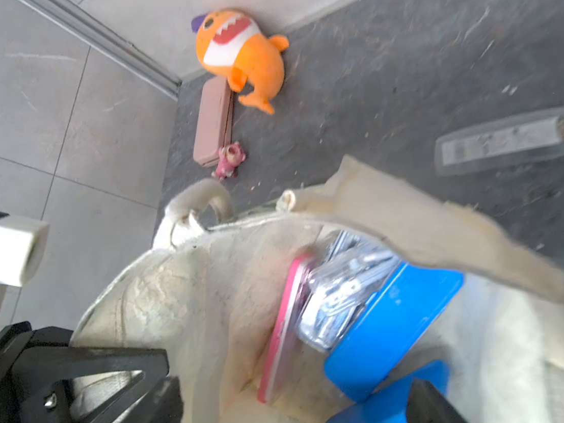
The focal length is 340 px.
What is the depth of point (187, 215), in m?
0.196
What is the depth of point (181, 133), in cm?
73.7
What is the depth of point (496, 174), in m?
0.362
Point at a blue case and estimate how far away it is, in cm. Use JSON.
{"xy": [406, 305], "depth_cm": 28.5}
